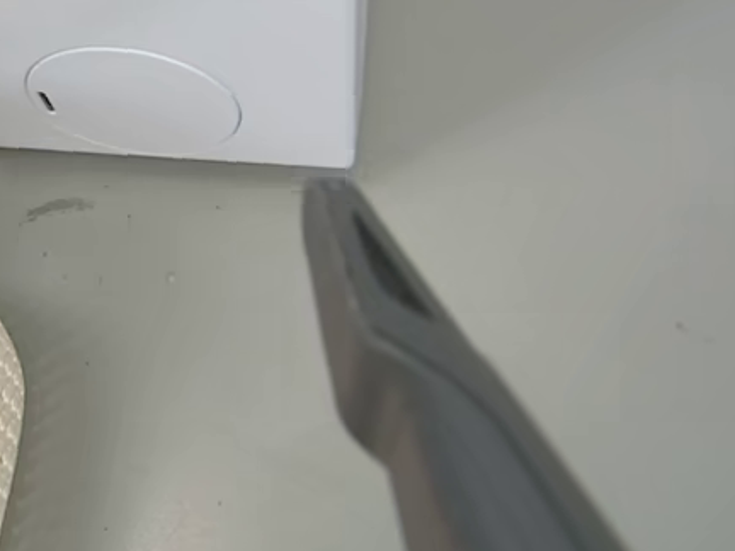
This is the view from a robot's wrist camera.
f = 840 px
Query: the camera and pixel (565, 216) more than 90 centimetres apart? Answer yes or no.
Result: No.
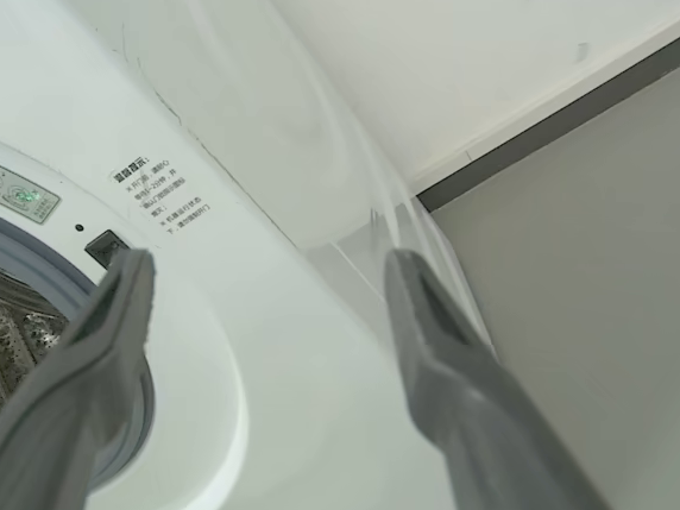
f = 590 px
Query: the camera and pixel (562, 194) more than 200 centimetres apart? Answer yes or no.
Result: No.
